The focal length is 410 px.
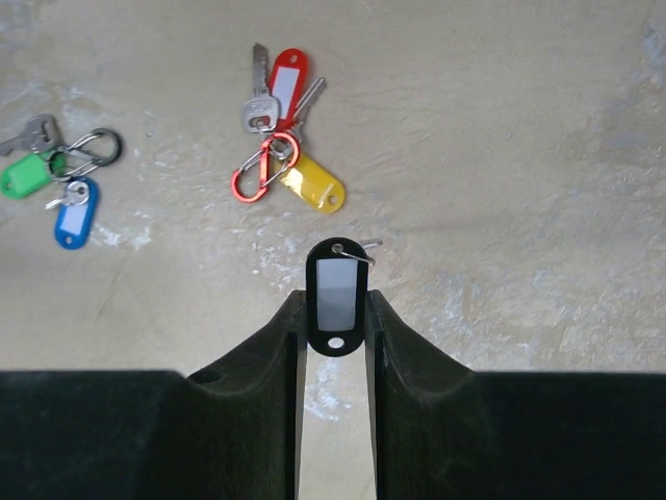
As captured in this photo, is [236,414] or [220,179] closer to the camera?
[236,414]

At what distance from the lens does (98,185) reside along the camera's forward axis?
26.3cm

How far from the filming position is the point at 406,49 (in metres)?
0.24

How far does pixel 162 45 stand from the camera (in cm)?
25.2

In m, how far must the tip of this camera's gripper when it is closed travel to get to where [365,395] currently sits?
0.13

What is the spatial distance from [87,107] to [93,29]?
49 mm

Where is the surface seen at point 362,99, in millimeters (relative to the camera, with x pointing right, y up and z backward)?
(13, 93, -242)

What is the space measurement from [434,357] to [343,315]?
0.07m

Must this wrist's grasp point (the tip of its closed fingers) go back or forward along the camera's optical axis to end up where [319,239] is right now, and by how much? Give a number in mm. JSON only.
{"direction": "forward", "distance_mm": 102}

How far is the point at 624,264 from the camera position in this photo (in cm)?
23.4

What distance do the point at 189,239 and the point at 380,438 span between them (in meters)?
0.20

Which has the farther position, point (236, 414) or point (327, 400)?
point (327, 400)

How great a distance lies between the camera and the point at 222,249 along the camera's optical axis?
0.26 m

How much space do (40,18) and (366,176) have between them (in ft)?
0.76

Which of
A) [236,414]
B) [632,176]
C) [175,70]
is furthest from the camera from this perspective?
[175,70]

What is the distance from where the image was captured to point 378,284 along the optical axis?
0.25 m

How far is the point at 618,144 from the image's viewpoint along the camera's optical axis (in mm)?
230

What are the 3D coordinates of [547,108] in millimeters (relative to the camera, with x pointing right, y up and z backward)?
(119, 84, -232)

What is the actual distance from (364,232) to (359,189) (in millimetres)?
26

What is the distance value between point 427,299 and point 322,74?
149mm

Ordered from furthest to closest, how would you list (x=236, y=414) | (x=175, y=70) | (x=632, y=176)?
(x=175, y=70)
(x=632, y=176)
(x=236, y=414)

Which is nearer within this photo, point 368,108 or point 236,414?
point 236,414

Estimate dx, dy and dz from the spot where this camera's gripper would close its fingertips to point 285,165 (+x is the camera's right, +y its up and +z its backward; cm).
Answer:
(-3.1, 6.9, -9.1)

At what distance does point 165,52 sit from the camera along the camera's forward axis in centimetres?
25.2

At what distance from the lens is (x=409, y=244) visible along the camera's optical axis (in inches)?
9.68

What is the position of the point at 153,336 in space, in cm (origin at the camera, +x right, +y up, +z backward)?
(-12.3, -5.3, -26.7)

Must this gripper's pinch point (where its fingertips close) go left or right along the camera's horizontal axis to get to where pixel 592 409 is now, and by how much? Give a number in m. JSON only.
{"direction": "right", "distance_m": 0.021}
